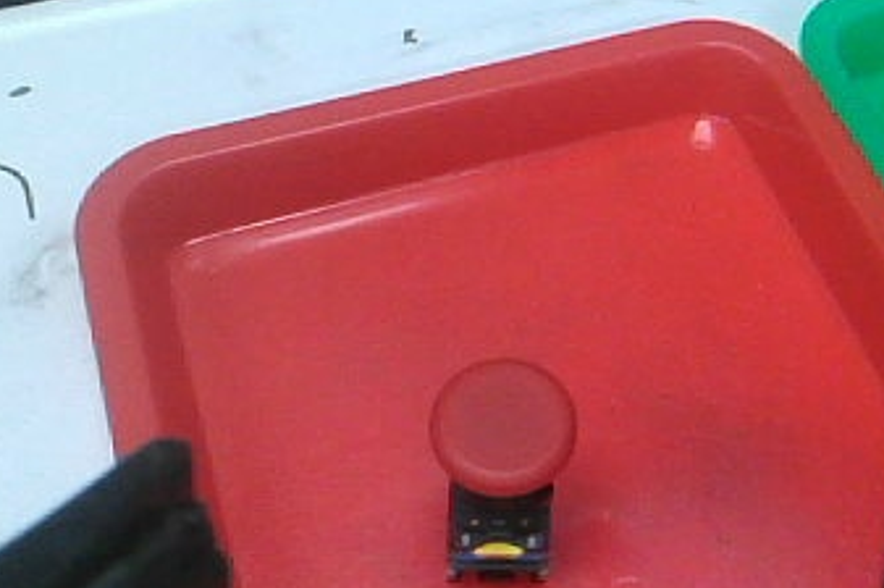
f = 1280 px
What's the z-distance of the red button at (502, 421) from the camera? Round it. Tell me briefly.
About 13 inches from the camera.
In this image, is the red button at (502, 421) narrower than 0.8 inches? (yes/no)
No
